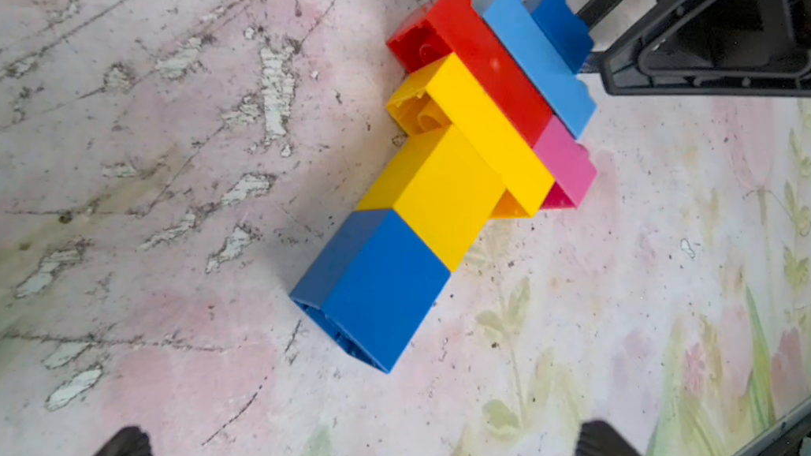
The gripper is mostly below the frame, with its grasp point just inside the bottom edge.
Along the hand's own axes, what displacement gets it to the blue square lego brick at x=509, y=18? Move the gripper 5.7 cm right, 3.9 cm up and 14.6 cm forward.
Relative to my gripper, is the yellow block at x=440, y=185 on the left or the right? Easy: right.
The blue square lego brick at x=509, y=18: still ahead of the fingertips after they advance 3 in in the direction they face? yes
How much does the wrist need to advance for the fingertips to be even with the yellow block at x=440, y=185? Approximately 10.0 cm.
